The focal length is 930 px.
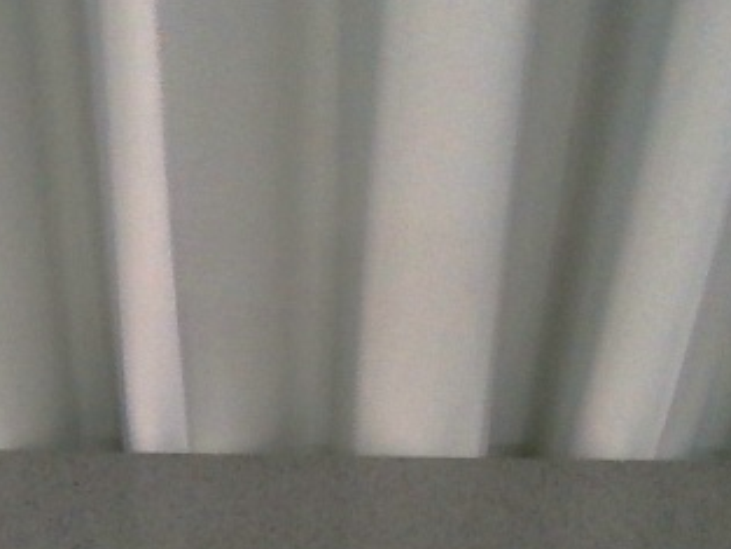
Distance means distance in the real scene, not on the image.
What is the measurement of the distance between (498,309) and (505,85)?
14.1 cm

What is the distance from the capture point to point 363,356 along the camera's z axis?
0.636 metres

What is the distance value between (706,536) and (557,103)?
0.278 meters

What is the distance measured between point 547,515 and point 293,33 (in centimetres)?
33.3

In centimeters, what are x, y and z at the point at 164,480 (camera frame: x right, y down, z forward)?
(-13.5, 13.8, 60.7)

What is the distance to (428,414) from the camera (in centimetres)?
64.2

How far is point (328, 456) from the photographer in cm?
64.7

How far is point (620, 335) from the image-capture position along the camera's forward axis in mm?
632

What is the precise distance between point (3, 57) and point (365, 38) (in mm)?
213

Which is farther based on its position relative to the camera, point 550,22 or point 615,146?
point 615,146

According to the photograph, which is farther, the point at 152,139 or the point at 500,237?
the point at 500,237

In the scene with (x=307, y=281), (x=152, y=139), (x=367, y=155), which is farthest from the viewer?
(x=307, y=281)

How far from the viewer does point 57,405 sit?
655 mm

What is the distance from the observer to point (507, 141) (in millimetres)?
556

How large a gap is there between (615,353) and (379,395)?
0.156 metres

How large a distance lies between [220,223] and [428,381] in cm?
17.5

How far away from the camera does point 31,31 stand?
549mm

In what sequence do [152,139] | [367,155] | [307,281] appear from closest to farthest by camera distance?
[152,139] → [367,155] → [307,281]

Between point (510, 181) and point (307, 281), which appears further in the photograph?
point (307, 281)

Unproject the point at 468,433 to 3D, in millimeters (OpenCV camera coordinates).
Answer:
(69, 109, 647)

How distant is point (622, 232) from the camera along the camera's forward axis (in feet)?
2.002

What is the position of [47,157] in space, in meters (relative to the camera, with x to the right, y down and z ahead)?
(-0.201, -0.075, 0.581)

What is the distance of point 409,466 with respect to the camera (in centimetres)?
64.3
